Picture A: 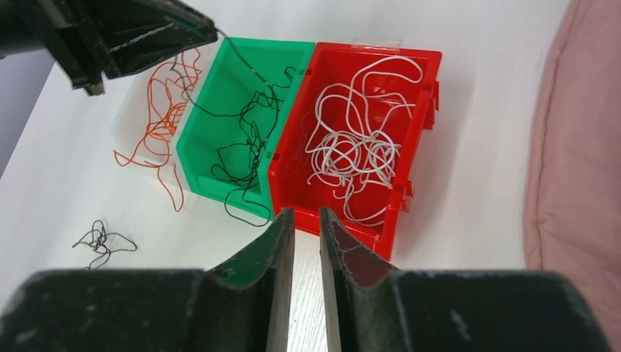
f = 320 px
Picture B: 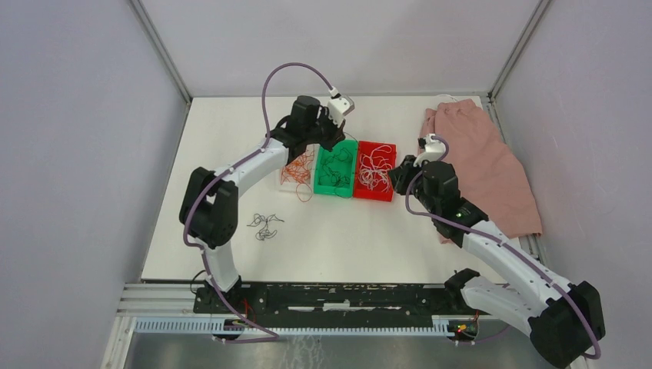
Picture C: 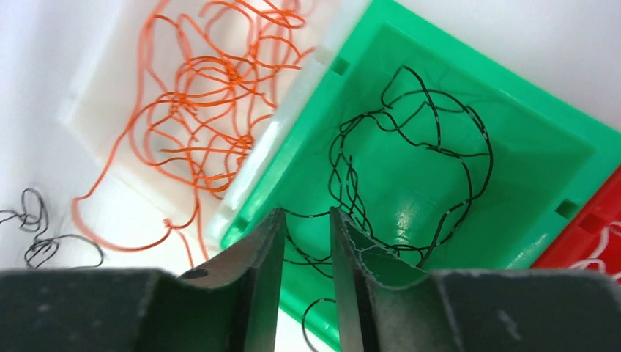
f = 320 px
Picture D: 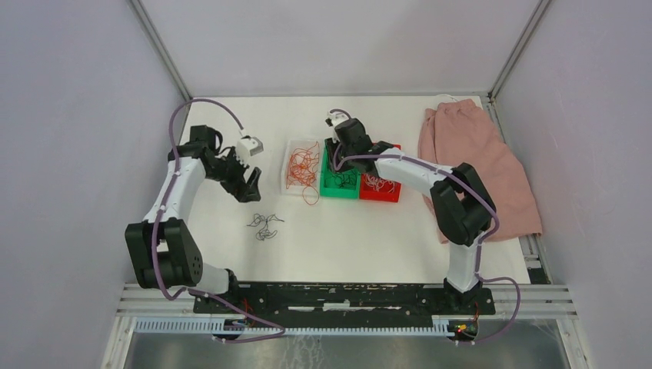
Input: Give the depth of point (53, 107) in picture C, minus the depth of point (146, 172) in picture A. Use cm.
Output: -18.4 cm
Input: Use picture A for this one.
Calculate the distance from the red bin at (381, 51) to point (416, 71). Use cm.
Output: Approximately 3.6 cm
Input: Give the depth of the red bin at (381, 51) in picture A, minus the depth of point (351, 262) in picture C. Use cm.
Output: 19.9 cm
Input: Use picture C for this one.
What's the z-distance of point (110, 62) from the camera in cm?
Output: Approximately 25.7 cm
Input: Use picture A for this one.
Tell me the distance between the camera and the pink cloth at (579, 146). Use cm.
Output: Approximately 25.8 cm
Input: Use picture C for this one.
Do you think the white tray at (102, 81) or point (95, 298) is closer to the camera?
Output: Point (95, 298)
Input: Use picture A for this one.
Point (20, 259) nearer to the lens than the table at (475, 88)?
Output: No
